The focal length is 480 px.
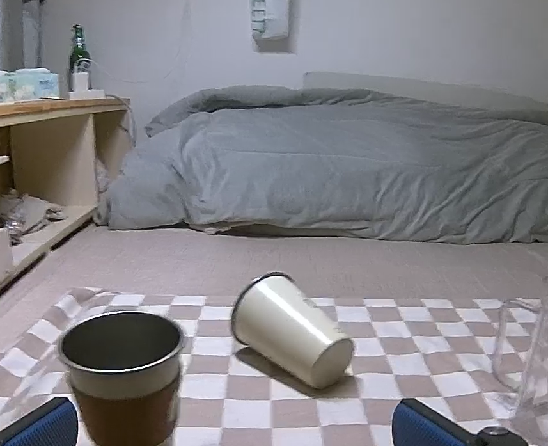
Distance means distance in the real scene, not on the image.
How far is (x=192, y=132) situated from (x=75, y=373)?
1.026 metres

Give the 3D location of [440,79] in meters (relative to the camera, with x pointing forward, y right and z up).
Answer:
(1.503, 0.565, 0.497)

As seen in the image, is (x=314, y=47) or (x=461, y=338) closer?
(x=461, y=338)

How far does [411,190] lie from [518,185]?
1.134ft

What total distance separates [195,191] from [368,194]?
42.3 cm

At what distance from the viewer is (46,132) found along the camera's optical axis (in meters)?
1.159

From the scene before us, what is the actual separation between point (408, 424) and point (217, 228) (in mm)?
1027

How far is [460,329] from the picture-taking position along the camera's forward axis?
52.8 cm

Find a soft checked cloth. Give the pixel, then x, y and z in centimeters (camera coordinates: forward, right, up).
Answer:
[274, 438], at (34.5, 0.2, -16.7)

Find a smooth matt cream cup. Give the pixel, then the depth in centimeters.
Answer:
[293,338], 41.4 centimeters

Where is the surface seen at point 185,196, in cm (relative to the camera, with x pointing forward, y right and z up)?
(113.2, -21.2, 6.5)

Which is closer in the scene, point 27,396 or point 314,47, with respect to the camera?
point 27,396

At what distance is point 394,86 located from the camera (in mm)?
1500

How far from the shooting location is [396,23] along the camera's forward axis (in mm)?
1453

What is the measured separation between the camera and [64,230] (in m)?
0.983

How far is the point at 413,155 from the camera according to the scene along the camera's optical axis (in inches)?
48.62

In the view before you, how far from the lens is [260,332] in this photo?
1.431 ft

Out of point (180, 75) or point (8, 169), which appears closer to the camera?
point (8, 169)

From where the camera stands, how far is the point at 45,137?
1.162 meters

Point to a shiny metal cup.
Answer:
(125,398)
